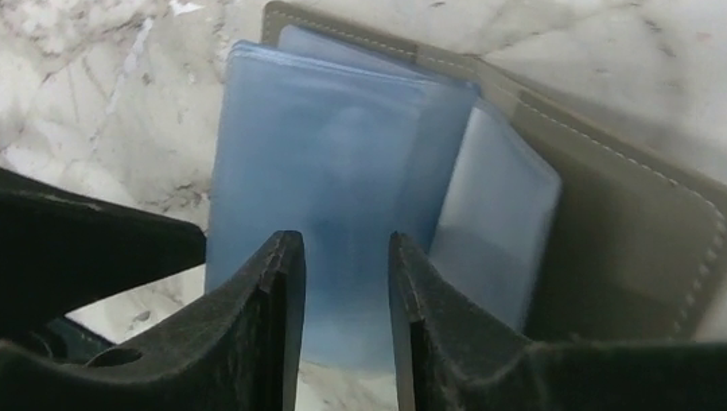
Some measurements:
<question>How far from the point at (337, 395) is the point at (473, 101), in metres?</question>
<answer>Roughly 0.131 m in a straight line.</answer>
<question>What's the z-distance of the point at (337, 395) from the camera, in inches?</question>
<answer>The point at (337, 395) sits about 8.8 in away.</answer>
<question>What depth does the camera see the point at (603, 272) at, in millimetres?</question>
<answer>149 mm from the camera.</answer>
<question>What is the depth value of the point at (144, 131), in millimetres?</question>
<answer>Roughly 257 mm.</answer>
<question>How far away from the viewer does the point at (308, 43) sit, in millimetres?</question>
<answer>The camera is 160 mm from the point at (308, 43).</answer>
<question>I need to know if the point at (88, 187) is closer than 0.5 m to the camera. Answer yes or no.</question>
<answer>yes</answer>
